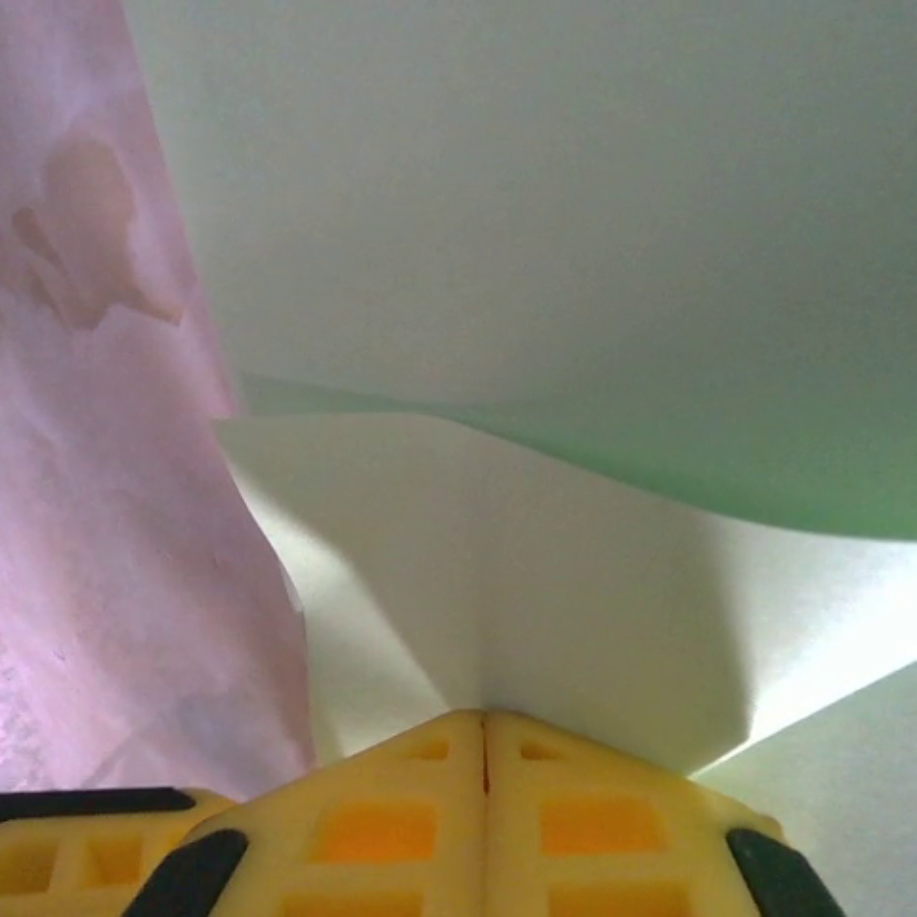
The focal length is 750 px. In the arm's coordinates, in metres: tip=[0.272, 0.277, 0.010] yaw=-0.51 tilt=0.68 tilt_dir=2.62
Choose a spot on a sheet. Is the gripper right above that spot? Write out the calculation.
Sheet: at (631, 230)
Going straight down, the gripper lands at: (491, 742)
Offset right in the image ~ 0.014 m
Offset up in the image ~ 0.064 m
Image right, in the arm's axes = (cos(yaw), sin(yaw)) = (cos(-0.51), sin(-0.51)) = (0.873, -0.488)
Image up, in the arm's axes = (-sin(yaw), cos(yaw)) = (0.488, 0.873)
Move = offset right * image right + offset up * image up = 0.014 * (0.873, -0.488) + 0.064 * (0.488, 0.873) = (0.043, 0.049) m
Goal = tip + move = (0.272, 0.277) + (0.043, 0.049) = (0.315, 0.326) m
Distance to move = sqrt(0.043**2 + 0.049**2) = 0.065 m
Lined up (within 0.02 m)? 0.065 >= 0.02, so no
